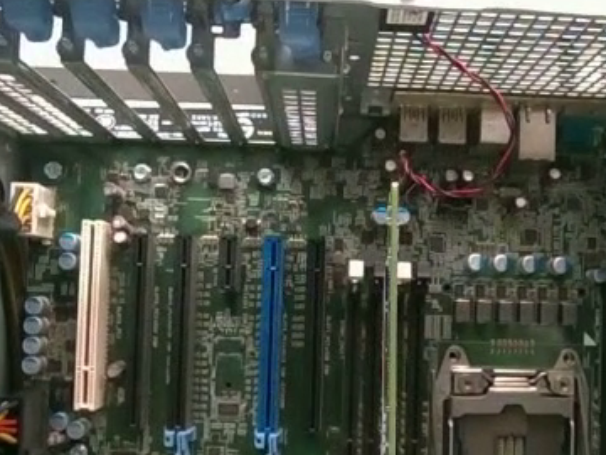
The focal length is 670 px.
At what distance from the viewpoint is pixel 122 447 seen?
310 mm

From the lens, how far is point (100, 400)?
30.6 centimetres

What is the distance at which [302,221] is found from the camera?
0.321 metres

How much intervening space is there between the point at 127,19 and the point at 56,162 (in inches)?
5.24

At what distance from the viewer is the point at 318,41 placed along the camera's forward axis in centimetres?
21.0

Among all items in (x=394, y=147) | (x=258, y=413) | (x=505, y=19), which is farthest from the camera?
(x=394, y=147)

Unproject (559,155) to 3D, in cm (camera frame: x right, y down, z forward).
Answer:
(12.7, -3.5, 32.1)

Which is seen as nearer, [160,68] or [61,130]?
[160,68]

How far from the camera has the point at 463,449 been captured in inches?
11.92

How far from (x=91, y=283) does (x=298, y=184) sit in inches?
4.16

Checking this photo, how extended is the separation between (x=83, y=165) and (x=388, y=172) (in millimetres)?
145

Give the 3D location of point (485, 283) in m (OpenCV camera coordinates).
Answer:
(0.088, 0.027, 0.314)

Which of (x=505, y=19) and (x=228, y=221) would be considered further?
(x=228, y=221)

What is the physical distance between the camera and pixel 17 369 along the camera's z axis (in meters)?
0.313

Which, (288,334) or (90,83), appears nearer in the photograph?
(90,83)

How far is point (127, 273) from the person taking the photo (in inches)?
12.58

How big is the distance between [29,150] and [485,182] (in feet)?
0.718

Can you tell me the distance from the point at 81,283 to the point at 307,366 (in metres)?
0.109

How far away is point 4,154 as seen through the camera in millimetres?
316

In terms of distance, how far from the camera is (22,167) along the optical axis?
0.329m

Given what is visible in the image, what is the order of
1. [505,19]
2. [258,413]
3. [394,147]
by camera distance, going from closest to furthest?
1. [505,19]
2. [258,413]
3. [394,147]

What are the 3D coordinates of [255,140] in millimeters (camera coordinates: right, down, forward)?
(-22, -40, 315)

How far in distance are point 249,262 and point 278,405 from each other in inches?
2.71
